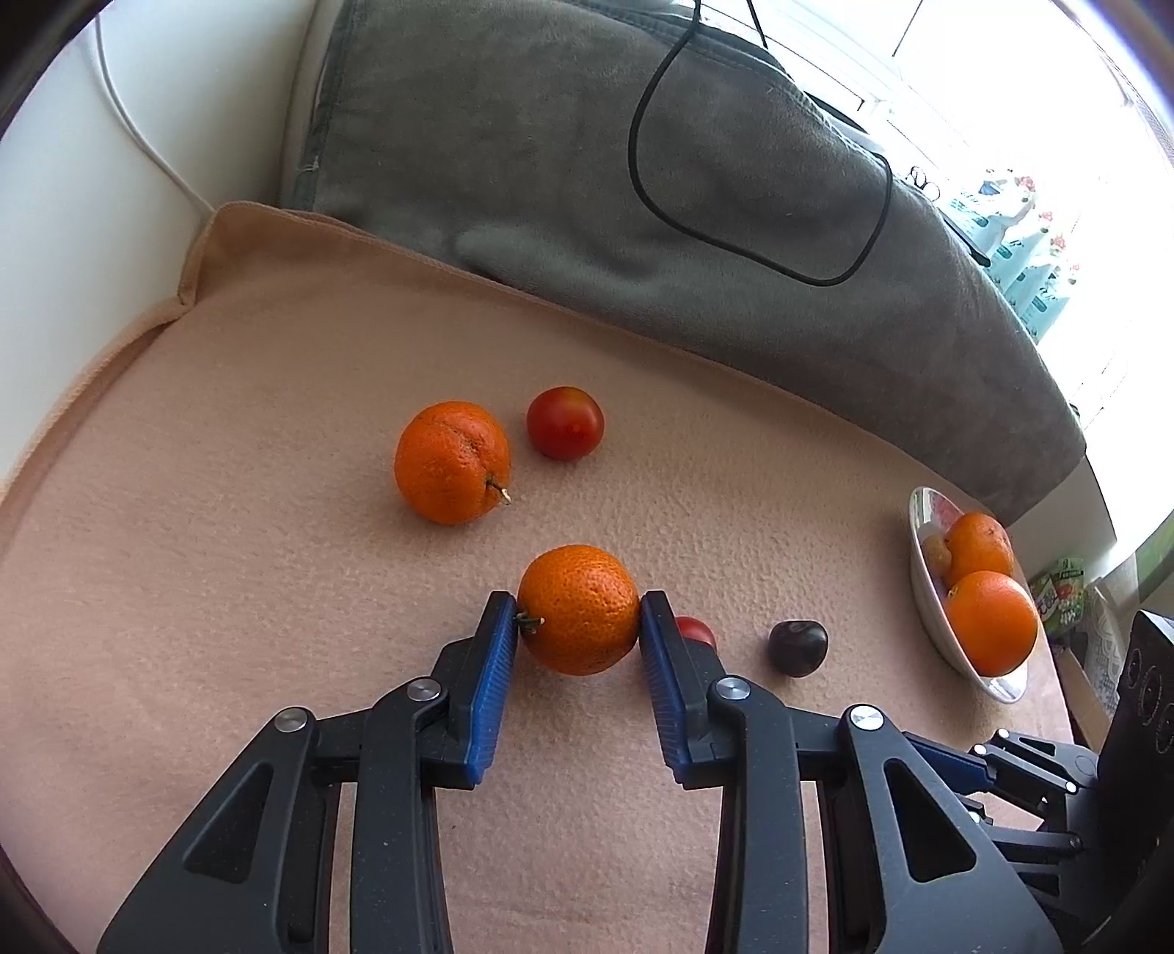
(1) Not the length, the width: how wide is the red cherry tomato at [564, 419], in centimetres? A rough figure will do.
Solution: 3
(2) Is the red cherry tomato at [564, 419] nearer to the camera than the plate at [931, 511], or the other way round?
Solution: red cherry tomato
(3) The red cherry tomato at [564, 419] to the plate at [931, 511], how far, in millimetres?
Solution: 294
